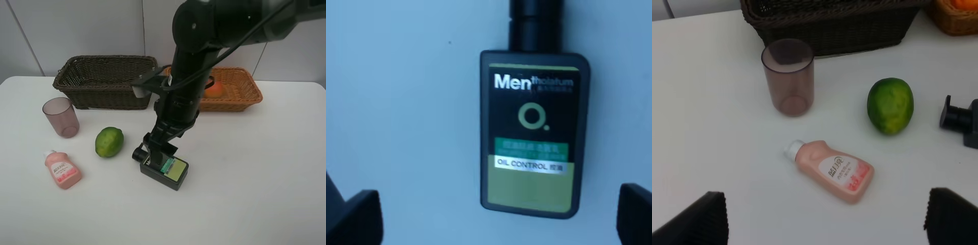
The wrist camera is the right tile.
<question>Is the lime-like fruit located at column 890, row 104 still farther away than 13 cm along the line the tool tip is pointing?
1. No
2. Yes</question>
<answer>2. Yes</answer>
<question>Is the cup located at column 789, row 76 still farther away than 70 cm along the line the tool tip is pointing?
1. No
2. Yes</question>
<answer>1. No</answer>
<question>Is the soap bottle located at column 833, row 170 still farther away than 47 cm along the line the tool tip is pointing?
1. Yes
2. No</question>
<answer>2. No</answer>
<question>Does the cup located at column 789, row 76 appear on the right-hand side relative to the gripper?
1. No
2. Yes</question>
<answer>1. No</answer>
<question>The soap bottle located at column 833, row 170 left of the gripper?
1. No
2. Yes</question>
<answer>1. No</answer>
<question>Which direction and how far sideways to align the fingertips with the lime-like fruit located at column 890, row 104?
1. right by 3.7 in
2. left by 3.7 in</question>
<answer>1. right by 3.7 in</answer>
